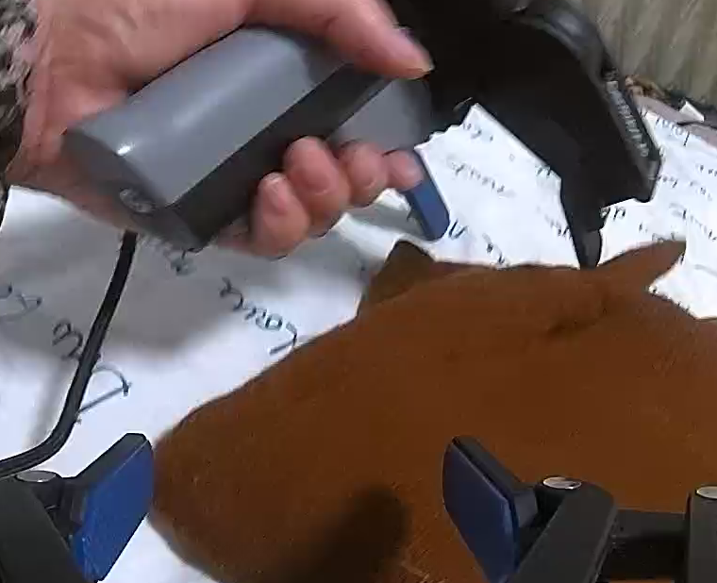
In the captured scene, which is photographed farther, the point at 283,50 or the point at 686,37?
the point at 686,37

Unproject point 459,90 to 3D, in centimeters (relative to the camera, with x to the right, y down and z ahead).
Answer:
(3.4, -6.6, 22.5)

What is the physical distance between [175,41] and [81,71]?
0.081 ft

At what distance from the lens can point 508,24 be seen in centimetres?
19.7

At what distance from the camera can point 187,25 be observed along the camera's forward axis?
161 mm

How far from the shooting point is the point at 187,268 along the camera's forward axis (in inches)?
11.77

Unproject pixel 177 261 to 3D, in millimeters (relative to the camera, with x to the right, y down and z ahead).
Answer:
(-79, -13, 301)

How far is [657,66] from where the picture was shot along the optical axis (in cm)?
113.4

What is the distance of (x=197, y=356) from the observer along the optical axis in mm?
263

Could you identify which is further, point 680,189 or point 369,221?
point 680,189

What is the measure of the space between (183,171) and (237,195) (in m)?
0.02

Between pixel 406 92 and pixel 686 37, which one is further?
pixel 686 37

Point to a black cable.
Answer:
(87, 366)

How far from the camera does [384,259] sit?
34.2 centimetres

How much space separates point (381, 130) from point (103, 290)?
0.14m

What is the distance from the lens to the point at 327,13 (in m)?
0.17

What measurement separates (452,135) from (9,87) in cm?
38.4

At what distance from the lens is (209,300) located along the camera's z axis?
289 millimetres
